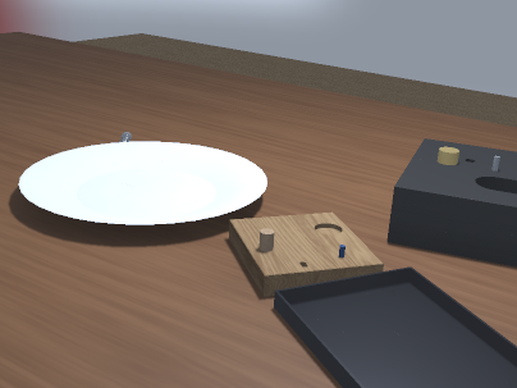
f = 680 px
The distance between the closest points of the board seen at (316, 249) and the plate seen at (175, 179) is 1 cm.
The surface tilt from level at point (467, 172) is 0 degrees.
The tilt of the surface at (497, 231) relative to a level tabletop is 90 degrees.
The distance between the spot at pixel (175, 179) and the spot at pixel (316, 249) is 23 cm.
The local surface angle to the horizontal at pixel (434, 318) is 0 degrees.
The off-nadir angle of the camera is 69 degrees.
